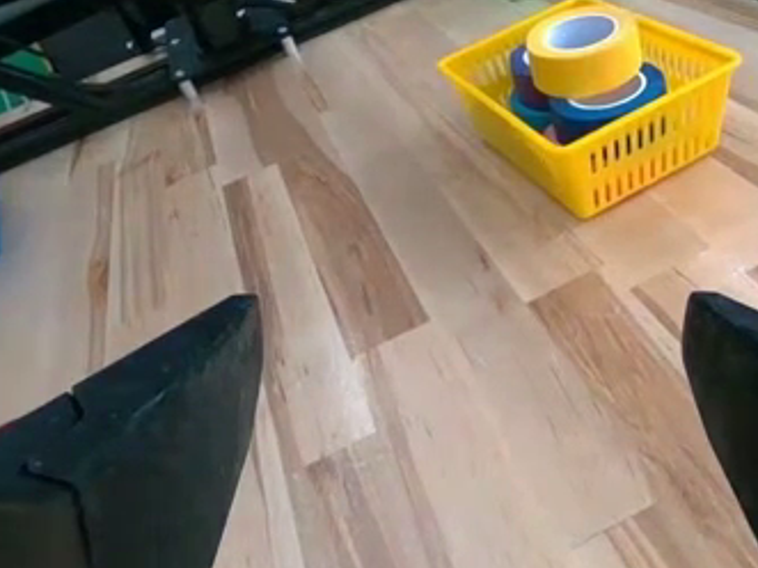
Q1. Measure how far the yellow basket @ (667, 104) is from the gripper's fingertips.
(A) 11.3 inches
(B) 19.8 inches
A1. (A)

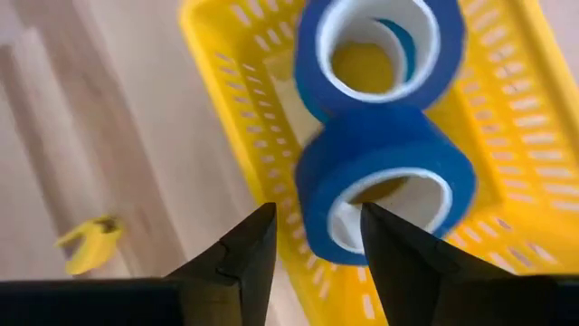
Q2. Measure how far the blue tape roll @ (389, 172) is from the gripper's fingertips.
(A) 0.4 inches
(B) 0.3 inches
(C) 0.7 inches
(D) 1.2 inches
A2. (D)

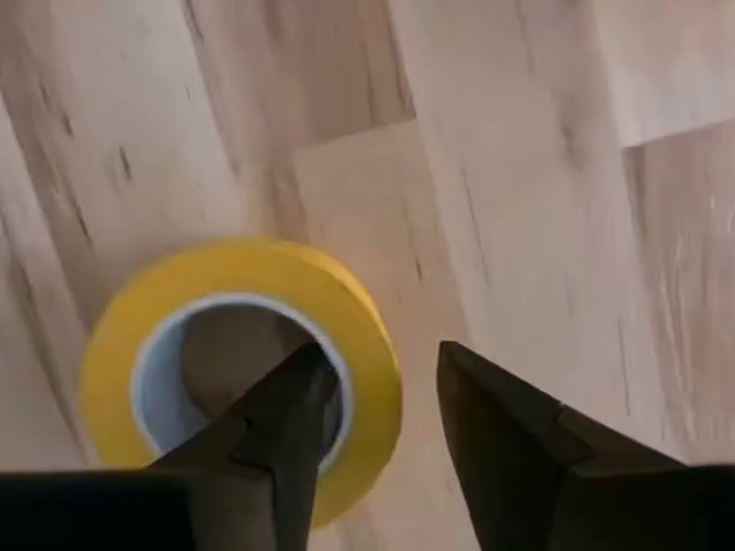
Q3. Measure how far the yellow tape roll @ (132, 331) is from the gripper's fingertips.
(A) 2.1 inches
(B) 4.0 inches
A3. (A)

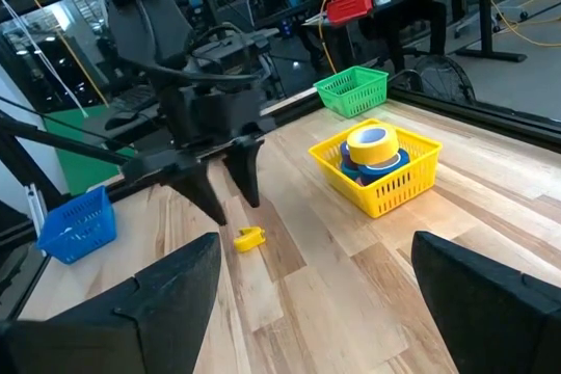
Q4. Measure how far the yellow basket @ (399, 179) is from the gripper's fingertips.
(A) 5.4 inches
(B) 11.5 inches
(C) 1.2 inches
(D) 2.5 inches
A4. (B)

